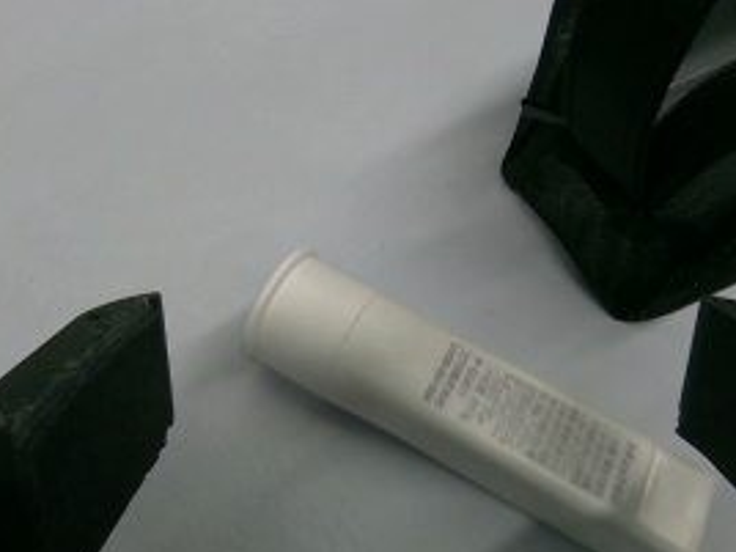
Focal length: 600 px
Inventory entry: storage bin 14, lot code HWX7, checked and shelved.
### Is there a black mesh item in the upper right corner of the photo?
Yes, a black item with mesh fabric is in the upper right corner.

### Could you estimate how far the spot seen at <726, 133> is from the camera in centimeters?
The spot seen at <726, 133> sits about 9.9 cm away.

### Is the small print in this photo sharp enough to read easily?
No, the image is soft and grainy, so the small print is blurred.

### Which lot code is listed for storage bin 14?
The lot code listed for storage bin 14 is HWX7.

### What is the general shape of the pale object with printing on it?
A long tube, flattened at one end

